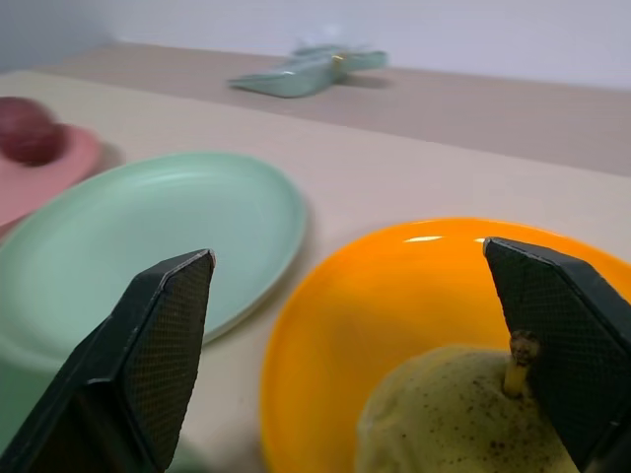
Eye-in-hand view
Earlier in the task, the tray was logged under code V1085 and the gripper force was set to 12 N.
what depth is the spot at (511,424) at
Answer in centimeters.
8.0 centimeters.

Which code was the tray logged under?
The tray was logged under code V1085.

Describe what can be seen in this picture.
Two dark gripper fingers reach over a light table with several plates, a speckled round fruit with a stem close to the camera, and a blurry folded item at the back.

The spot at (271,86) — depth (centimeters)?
47.7 centimeters.

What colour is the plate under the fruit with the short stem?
That plate is bright orange.

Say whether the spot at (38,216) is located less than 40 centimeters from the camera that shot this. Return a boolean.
True

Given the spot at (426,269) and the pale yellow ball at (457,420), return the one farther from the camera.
The spot at (426,269).

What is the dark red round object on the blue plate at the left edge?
The plate under the dark red round object is pink, not blue, and the object looks like a fruit but is too blurry to name.

